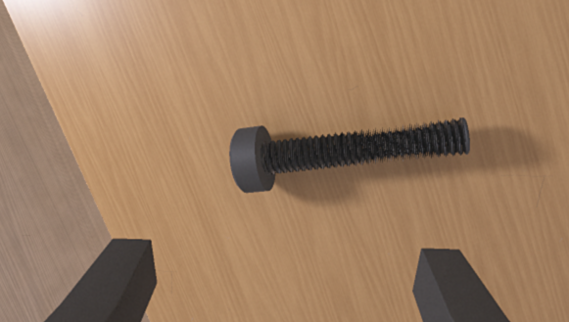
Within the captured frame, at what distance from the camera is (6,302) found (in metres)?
0.56

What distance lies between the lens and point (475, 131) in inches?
9.13

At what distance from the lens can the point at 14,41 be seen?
687 mm

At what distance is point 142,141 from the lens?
28.1 cm

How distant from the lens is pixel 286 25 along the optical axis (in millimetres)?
241

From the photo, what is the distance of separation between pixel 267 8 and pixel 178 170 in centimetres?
11.8

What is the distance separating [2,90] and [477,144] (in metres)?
0.68

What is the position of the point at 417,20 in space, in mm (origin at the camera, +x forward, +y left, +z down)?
(224, -71, -76)

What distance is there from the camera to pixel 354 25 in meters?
0.23

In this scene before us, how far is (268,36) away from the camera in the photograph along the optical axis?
0.802 feet

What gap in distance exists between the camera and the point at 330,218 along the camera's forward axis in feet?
0.87

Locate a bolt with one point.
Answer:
(336,150)

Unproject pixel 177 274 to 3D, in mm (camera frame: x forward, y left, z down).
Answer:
(302, 75, 80)
